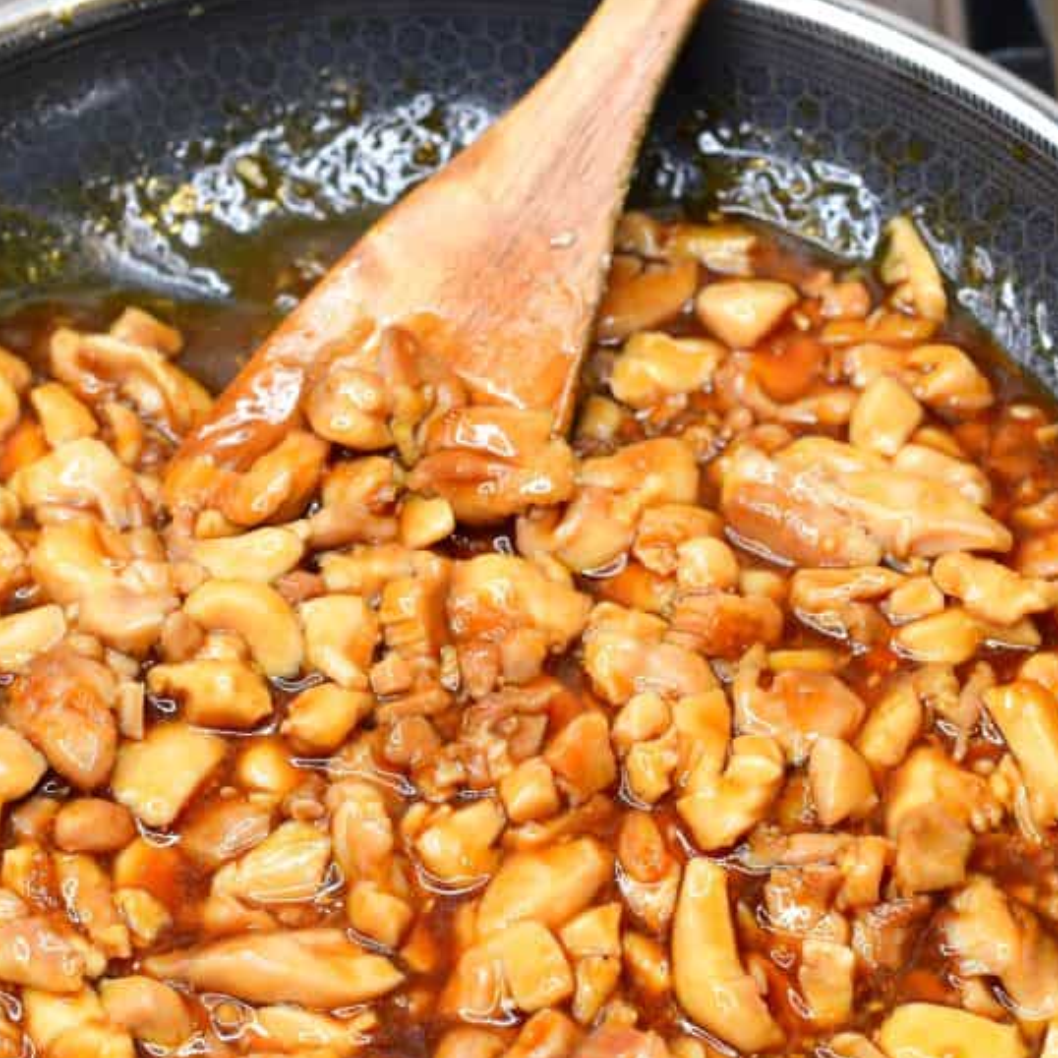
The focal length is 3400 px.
[INFO] the chicken piece at x=846, y=508 depth: 52.6 centimetres
[INFO] straight-line distance point x=168, y=290 to the chicken piece at x=846, y=508: 12.3 centimetres
[INFO] depth reading for point x=168, y=290: 56.8 centimetres
[INFO] point x=964, y=478 depth from viewpoint: 53.2 centimetres
